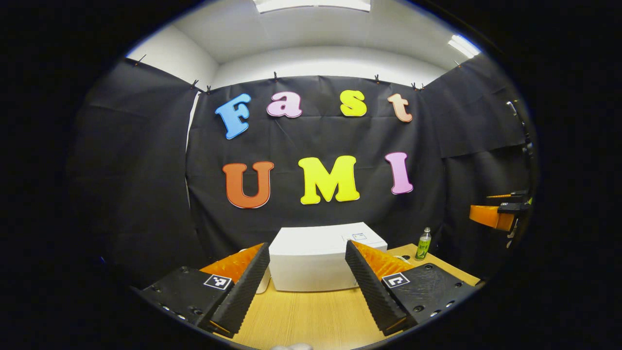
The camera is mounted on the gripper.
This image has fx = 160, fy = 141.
Q: how far away is pixel x=300, y=89 from the camera in this shot
[millimetres]
A: Around 938 millimeters.
Q: Distance of pixel x=395, y=82 from the lens? [millimetres]
A: Around 990 millimeters.
Q: Measure pixel x=402, y=161 to pixel x=300, y=89, straight line. [millimetres]
A: Around 904 millimeters.
Q: What is the depth value of pixel x=402, y=161? [millimetres]
A: Around 896 millimeters.
Q: What is the true 3D distance from pixel x=346, y=93 to pixel x=395, y=82? [millimetres]
A: Around 589 millimeters.
